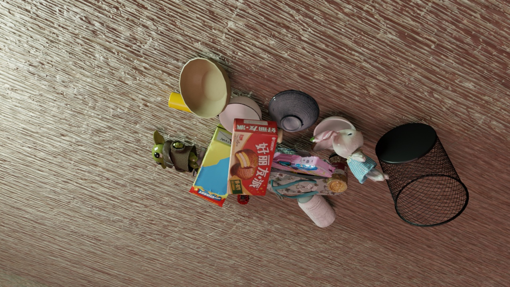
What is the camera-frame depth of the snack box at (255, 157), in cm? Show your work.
Opposite edges: (256, 120), (249, 195)
True span across the line of sight ≈ 20.4 cm
Span in the image = sqrt((256 - 249)^2 + (195 - 120)^2) = 75 px
Focal length ≈ 370 px
Depth = focal length * true span / span in the image = 370 * 20.4 / 75 = 100.6 cm
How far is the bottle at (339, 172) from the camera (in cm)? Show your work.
Opposite edges: (336, 153), (335, 193)
True span across the line of sight ≈ 11.1 cm
Span in the image = sqrt((336 - 335)^2 + (193 - 153)^2) = 40 px
Depth = focal length * true span / span in the image = 370 * 11.1 / 40 = 102.7 cm
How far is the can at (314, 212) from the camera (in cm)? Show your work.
Opposite edges: (303, 197), (329, 225)
True span across the line of sight ≈ 12.4 cm
Span in the image = sqrt((329 - 303)^2 + (225 - 197)^2) = 38 px
Depth = focal length * true span / span in the image = 370 * 12.4 / 38 = 120.7 cm
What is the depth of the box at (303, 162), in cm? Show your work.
Opposite edges: (273, 157), (334, 168)
True span across the line of sight ≈ 17.3 cm
Span in the image = sqrt((334 - 273)^2 + (168 - 157)^2) = 62 px
Depth = focal length * true span / span in the image = 370 * 17.3 / 62 = 103.2 cm
